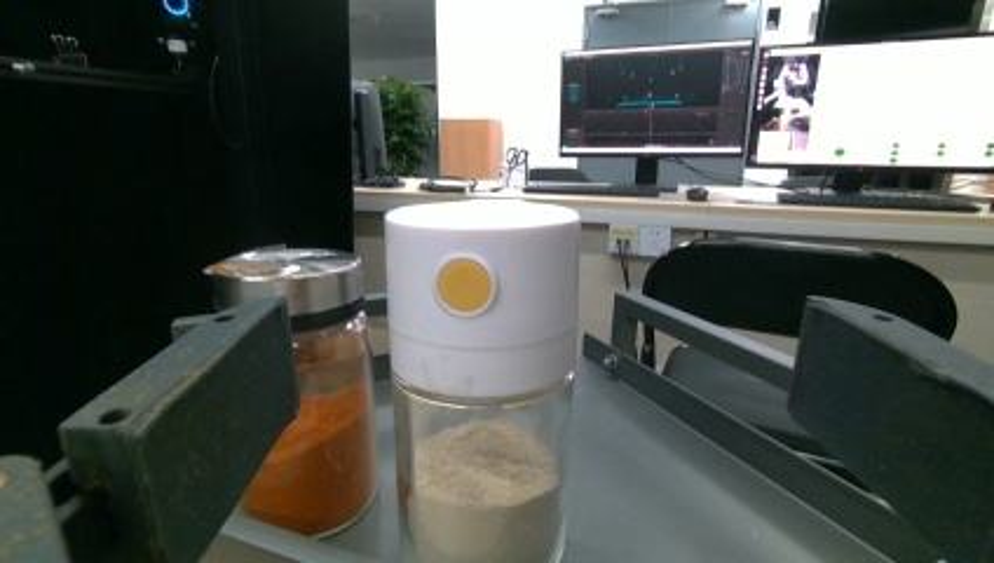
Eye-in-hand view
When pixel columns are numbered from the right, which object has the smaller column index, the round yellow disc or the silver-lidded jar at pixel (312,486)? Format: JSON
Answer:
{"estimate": "the round yellow disc"}
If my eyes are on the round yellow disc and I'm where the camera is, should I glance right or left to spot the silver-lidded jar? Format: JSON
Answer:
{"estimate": "left"}
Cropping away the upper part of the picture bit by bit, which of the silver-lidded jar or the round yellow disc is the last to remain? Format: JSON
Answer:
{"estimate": "the silver-lidded jar"}
